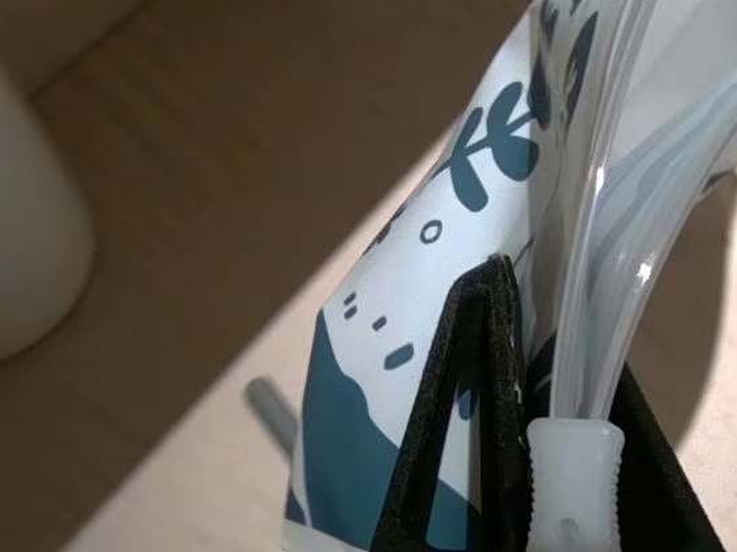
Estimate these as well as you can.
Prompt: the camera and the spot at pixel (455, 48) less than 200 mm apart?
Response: no

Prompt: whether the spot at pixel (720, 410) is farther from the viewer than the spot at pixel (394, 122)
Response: no

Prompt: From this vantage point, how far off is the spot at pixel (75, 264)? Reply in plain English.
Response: Depth: 317 mm.

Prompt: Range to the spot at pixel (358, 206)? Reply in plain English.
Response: I'd estimate 342 mm.

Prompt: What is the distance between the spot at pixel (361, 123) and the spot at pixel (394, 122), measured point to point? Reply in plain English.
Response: The distance is about 14 mm.

